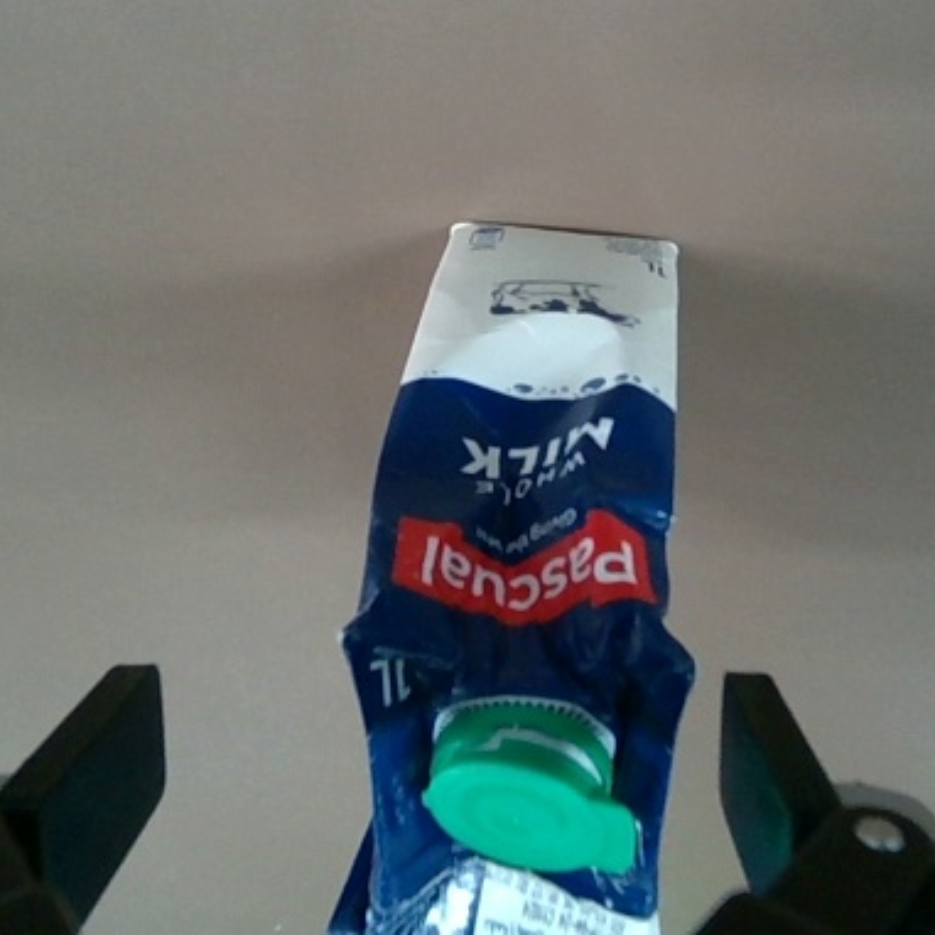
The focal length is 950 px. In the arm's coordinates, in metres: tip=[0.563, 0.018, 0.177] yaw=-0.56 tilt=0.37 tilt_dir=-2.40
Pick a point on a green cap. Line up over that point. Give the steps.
Green cap: pixel (521, 764)
Spot straight below the gripper: (451, 695)
Error right in the image ≈ 0.014 m
Error up in the image ≈ 0.000 m
Image right, in the arm's axes = (cos(yaw), sin(yaw)) = (cos(-0.56), sin(-0.56)) = (0.847, -0.531)
Image up, in the arm's axes = (-sin(yaw), cos(yaw)) = (0.531, 0.847)
Move = error right × image right + error up × image up = 0.014 × (0.847, -0.531) + 0.000 × (0.531, 0.847) = (0.012, -0.007) m
Goal = tip + move = (0.563, 0.018) + (0.012, -0.007) = (0.575, 0.011) m
Distance to move = √(0.012² + (-0.007)²) = 0.014 m
Already lined up (within 0.02 m)? 0.014 < 0.02, so yes
